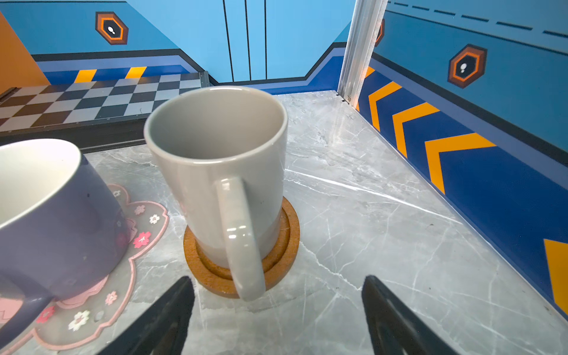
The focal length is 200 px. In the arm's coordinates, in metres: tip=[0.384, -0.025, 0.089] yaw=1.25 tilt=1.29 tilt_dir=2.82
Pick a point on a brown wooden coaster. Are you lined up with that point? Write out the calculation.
Brown wooden coaster: pixel (277, 255)
Where the gripper would land if it went straight down: (273, 327)
Offset right in the picture ≈ 0.002 m
Offset up in the picture ≈ 0.048 m
Picture right, in the arm's axes = (cos(yaw), sin(yaw)) = (cos(1.25), sin(1.25)) = (0.315, 0.949)
Picture up, in the arm's axes = (-sin(yaw), cos(yaw)) = (-0.949, 0.315)
Move = offset right · picture right + offset up · picture up = 0.002 · (0.315, 0.949) + 0.048 · (-0.949, 0.315) = (-0.045, 0.017) m
New position = tip + move = (0.384, -0.025) + (-0.045, 0.017) = (0.339, -0.008) m
Distance to move = √((-0.045)² + 0.017²) = 0.048 m
Lined up (within 0.02 m)? 0.048 ≥ 0.02, so no
